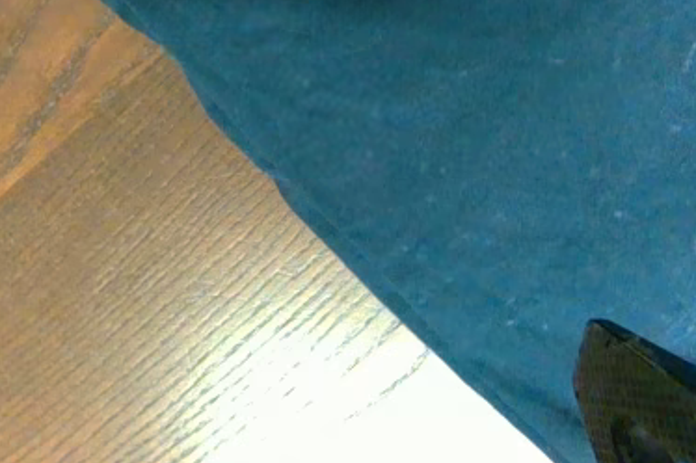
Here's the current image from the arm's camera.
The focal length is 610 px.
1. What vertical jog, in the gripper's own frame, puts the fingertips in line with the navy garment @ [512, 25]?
up 2.2 centimeters
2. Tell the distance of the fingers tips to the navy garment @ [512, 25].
17.5 centimeters
